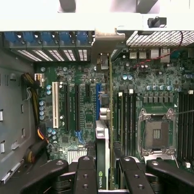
Operator: dist the motherboard located at (82, 109) to the gpu located at (102, 162)? Report lengths in centimeters. Leave out the unit.
Robot: 18.3
Operator: Which of these two is further from the camera: the gpu located at (102, 162), the motherboard located at (82, 109)?
Robot: motherboard
Operator: Is the spot at (141, 40) farther from the camera than the spot at (68, 137)?
Robot: No.
